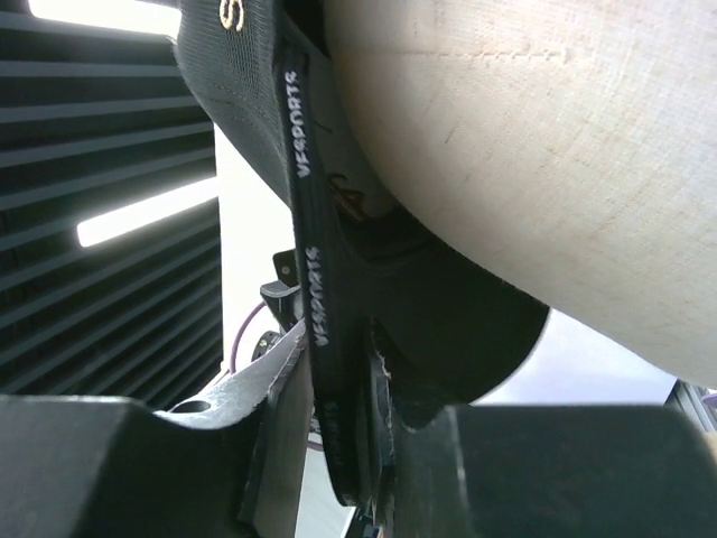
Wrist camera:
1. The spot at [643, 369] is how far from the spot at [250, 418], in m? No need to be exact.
~0.89 meters
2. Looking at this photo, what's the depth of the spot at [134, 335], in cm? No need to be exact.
~229 centimeters
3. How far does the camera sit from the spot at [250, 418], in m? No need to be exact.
~0.07 meters
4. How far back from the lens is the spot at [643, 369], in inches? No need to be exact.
~31 inches
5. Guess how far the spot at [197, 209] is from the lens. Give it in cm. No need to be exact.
~263 centimeters
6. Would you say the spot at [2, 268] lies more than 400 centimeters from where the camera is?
no
